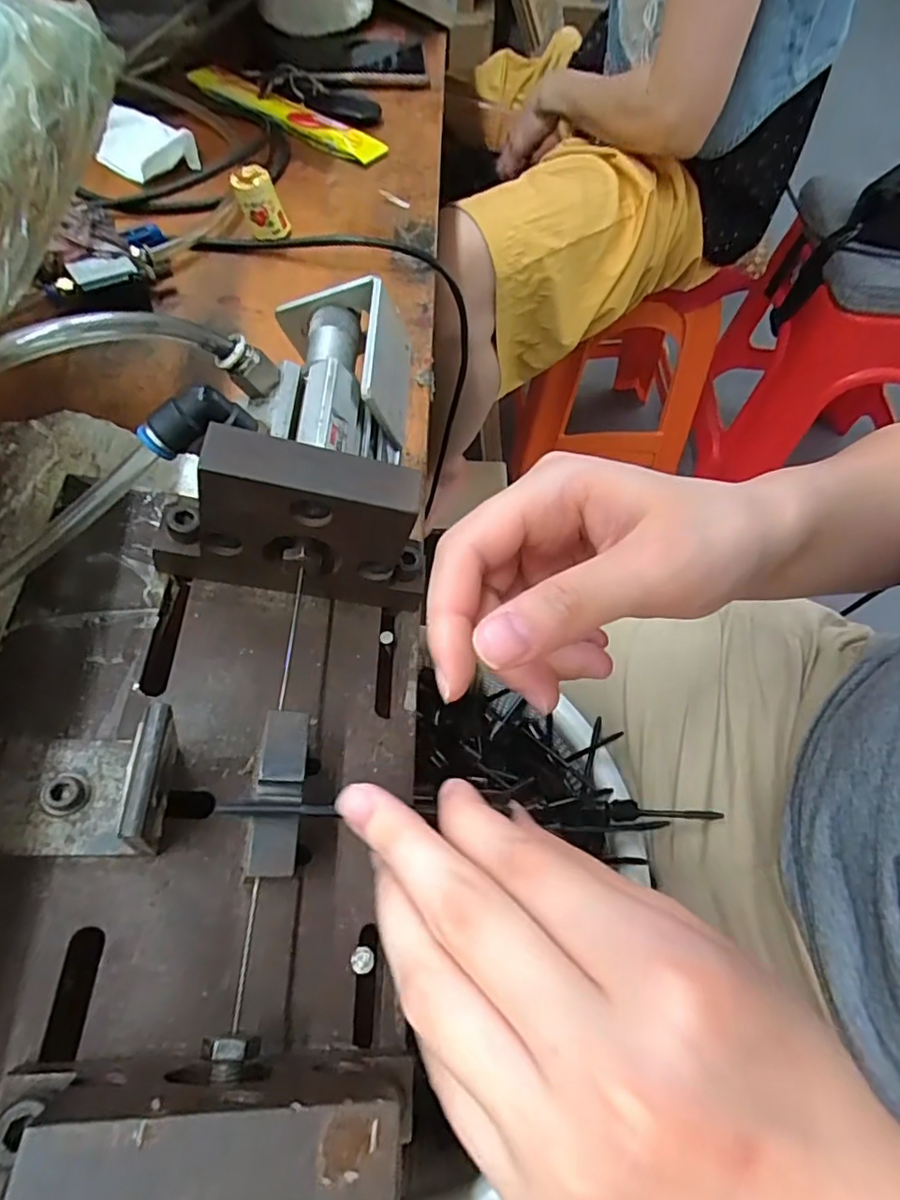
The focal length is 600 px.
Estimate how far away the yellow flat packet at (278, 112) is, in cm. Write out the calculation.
Edges: (190, 73), (383, 159)
Actual size ≈ 18.1 cm
Apparent size = sqrt((383 - 190)^2 + (159 - 73)^2) = 211 px
Depth = focal length * actual size / apparent size = 600 * 18.1 / 211 = 51.5 cm
